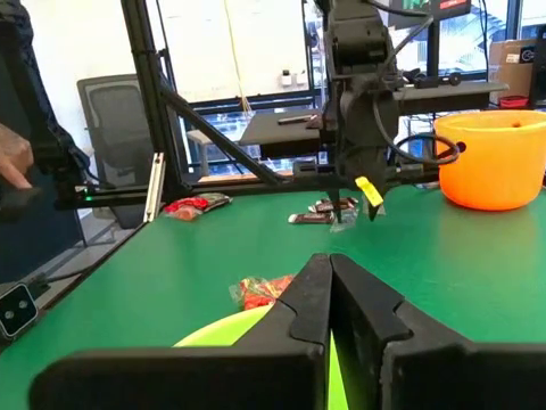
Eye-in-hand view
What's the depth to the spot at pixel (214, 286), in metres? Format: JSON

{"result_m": 0.456}

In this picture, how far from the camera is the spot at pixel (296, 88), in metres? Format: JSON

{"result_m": 3.208}

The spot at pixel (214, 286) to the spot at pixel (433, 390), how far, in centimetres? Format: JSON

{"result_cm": 43.0}

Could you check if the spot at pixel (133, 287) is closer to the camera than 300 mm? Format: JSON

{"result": false}

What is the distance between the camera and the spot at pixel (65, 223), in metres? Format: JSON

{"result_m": 2.630}

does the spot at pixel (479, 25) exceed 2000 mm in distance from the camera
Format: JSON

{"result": true}

